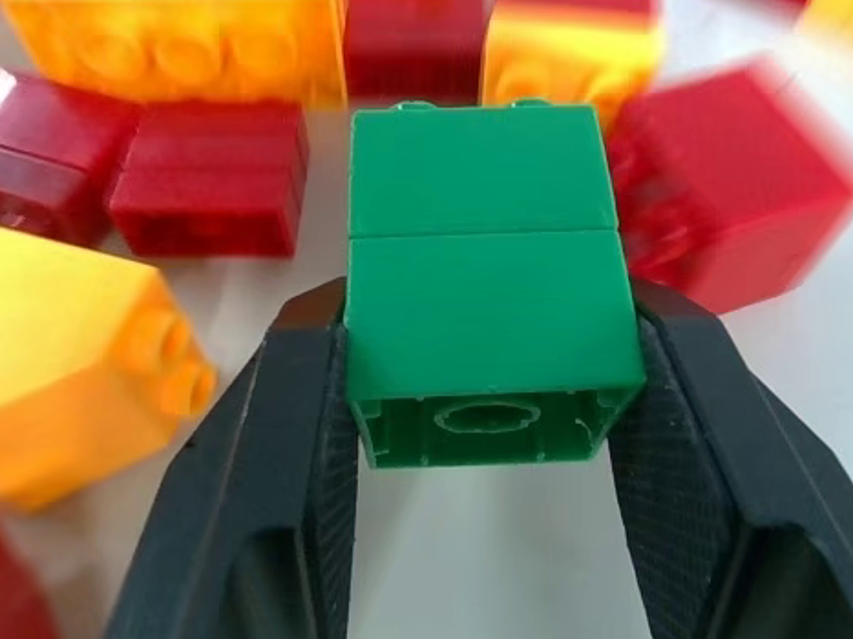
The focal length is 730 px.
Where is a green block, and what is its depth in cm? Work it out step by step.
Location: (519, 167)
Edge pixels: (351, 172), (604, 163)
Size in pixels = sqrt((604 - 351)^2 + (172 - 163)^2) = 253 px
Physical size: about 3.2 cm
Distance from the camera = focal length * physical size / size in pixels = 730 * 3.2 / 253 = 9.2 cm
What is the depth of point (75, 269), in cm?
10.2
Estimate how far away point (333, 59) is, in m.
0.152
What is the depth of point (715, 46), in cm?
18.9
